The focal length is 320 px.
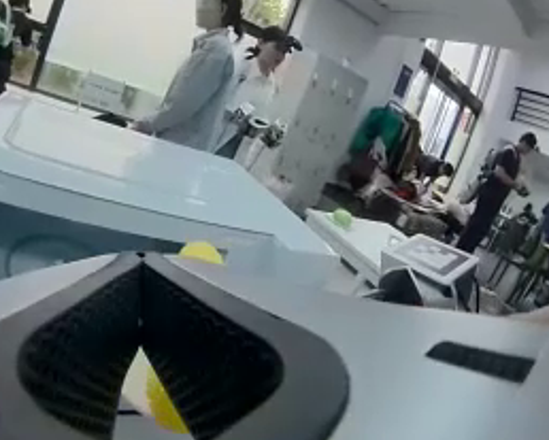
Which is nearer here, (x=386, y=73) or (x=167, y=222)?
(x=167, y=222)

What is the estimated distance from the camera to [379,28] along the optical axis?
393.0 centimetres

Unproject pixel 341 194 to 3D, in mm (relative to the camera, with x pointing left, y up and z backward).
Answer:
(-890, 316, -4618)

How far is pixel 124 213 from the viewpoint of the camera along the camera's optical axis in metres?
0.28

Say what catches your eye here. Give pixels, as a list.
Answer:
- tall window (94, 9)

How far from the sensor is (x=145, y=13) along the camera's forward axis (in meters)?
2.55

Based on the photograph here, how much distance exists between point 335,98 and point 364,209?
5.212ft

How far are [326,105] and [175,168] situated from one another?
132.23 inches

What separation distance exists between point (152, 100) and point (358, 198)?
301.5 centimetres

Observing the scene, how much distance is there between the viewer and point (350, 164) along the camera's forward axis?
179.45 inches

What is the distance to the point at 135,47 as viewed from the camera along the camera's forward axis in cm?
267.6

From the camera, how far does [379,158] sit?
4438 mm

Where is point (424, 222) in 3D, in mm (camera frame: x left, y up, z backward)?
(-1866, -98, -4355)

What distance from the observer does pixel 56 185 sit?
0.23 m

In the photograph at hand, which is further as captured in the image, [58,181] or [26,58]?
[26,58]

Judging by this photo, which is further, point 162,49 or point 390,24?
point 390,24

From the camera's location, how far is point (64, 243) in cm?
47.0

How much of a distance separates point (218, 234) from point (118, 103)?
266.4cm
